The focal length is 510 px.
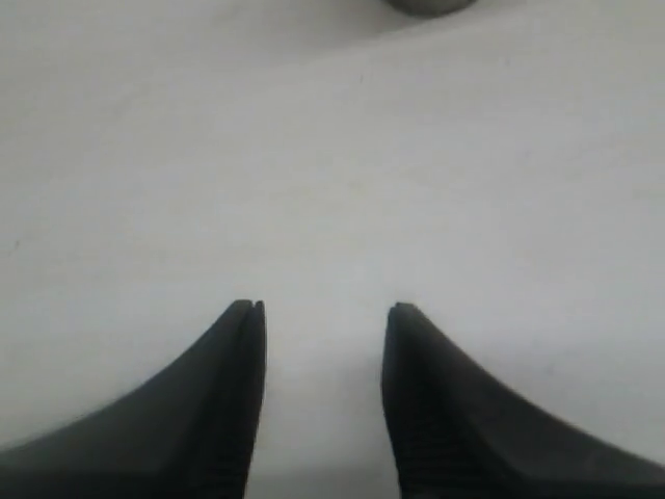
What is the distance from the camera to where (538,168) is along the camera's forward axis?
21.6 cm

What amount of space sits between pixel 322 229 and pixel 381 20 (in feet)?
0.368

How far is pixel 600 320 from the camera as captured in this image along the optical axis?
193mm

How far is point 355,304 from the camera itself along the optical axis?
0.214 meters

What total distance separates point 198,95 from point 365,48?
8.8 centimetres

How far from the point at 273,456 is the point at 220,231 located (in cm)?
9.9

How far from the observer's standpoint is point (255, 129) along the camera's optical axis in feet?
0.824

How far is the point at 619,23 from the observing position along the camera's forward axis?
0.755 ft

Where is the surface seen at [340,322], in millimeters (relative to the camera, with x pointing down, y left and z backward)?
(40, -4, -213)

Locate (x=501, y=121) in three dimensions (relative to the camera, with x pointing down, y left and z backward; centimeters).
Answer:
(-4.6, -7.5, -22.6)

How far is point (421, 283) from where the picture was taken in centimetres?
21.1

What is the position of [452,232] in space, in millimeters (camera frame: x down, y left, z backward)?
(2, -51, -215)

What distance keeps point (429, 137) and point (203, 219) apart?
112mm

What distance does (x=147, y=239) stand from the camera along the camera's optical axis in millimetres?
244

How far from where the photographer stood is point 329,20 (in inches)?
10.37

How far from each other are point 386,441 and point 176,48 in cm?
22.2

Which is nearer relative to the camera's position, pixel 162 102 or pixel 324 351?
pixel 324 351

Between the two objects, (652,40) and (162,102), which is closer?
(652,40)

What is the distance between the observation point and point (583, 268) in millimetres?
200

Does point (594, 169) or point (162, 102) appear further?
point (162, 102)

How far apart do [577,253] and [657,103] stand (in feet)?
0.243
